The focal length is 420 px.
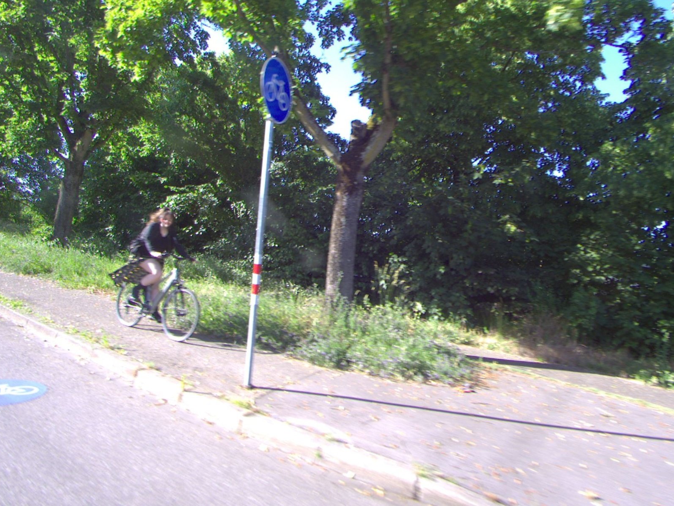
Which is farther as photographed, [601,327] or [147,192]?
[147,192]

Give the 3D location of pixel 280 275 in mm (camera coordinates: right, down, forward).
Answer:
(-1580, 625, 11948)

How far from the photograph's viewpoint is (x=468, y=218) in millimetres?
9413

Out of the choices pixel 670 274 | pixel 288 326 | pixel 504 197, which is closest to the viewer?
pixel 288 326

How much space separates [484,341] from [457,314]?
128cm

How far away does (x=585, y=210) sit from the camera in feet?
35.1

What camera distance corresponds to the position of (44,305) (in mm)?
7361

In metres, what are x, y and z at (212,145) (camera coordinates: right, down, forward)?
(-4.30, -3.59, 14.81)

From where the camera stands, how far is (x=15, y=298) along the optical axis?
7.76m

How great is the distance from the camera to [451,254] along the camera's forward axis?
31.5 feet

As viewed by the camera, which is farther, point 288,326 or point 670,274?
point 670,274

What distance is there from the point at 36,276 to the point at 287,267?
6.09 meters

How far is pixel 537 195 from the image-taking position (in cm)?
1119

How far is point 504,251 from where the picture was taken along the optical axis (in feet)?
37.3

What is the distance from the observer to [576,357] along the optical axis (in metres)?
7.35

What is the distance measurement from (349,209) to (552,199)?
9076 millimetres

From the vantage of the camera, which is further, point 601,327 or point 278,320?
point 601,327

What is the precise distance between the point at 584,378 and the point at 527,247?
196 inches

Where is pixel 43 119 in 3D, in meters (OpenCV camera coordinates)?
(-8.75, -3.84, 13.05)

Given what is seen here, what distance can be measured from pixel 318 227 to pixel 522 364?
7.32m

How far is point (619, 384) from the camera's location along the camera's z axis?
617 centimetres

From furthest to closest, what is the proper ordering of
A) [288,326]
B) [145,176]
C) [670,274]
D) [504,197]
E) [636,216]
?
[145,176], [504,197], [636,216], [670,274], [288,326]

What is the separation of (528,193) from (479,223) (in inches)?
120
